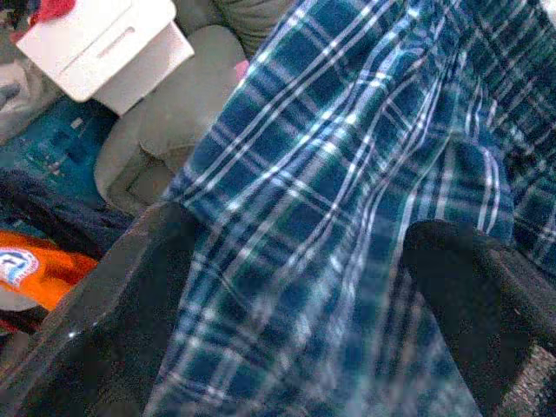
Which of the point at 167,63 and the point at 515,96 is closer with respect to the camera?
the point at 515,96

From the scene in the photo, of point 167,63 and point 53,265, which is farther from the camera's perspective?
point 167,63

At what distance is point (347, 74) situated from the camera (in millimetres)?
109

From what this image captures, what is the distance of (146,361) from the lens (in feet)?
0.223

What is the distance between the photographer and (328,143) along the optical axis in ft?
0.332

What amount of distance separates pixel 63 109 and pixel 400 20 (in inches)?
43.38

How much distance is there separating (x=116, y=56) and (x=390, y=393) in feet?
3.327

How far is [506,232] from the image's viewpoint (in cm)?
11.2

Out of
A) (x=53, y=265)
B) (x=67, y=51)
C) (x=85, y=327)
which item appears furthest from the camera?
(x=67, y=51)

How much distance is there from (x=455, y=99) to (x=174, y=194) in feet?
0.330

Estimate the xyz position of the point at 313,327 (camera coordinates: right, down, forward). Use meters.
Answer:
(0.010, 0.034, 0.098)

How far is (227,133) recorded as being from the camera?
0.103 metres

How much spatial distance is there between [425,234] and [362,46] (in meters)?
0.060

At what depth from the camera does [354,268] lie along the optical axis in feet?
0.351

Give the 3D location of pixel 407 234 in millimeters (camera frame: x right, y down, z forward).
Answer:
(36, 8, 98)

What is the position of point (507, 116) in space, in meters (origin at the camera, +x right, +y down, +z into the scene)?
(0.085, -0.034, 0.129)

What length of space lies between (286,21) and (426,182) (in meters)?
0.068

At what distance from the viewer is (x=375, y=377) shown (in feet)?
0.338

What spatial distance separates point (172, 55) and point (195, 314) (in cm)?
101.2

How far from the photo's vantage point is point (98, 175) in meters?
0.935

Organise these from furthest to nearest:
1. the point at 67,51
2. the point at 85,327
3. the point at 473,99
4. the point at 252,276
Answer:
the point at 67,51 > the point at 473,99 > the point at 252,276 > the point at 85,327

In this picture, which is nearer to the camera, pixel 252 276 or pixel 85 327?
pixel 85 327

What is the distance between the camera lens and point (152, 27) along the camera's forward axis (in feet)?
2.931
